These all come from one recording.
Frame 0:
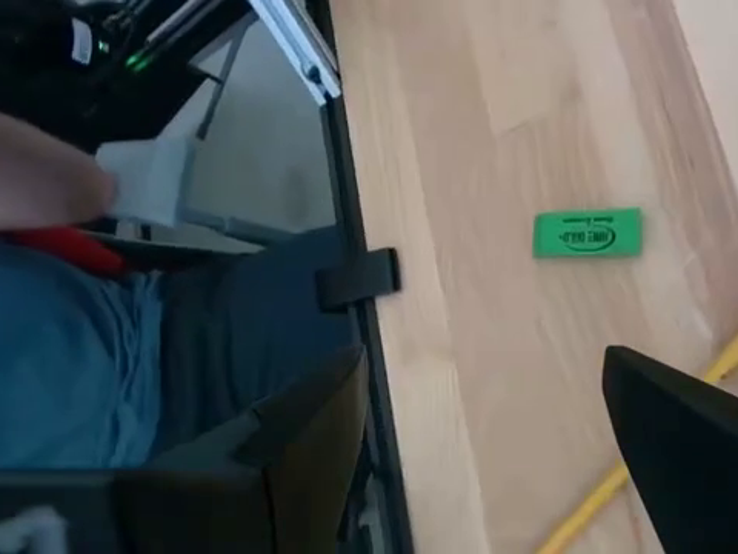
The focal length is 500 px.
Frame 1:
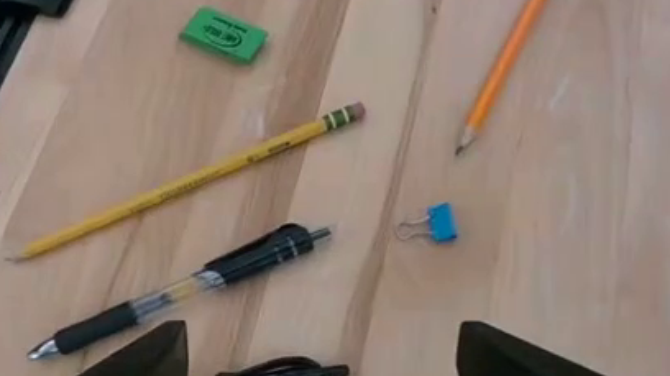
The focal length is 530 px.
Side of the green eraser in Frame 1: left.
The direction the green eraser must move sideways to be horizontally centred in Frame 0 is left.
